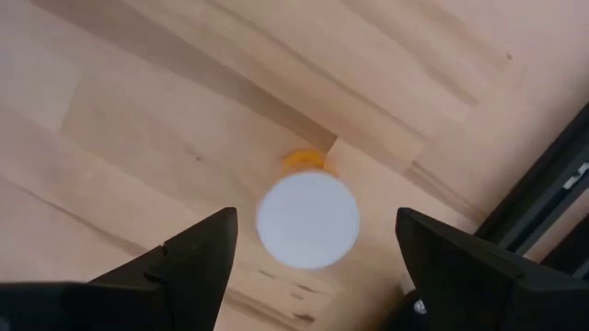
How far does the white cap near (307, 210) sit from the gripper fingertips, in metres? 0.02 m
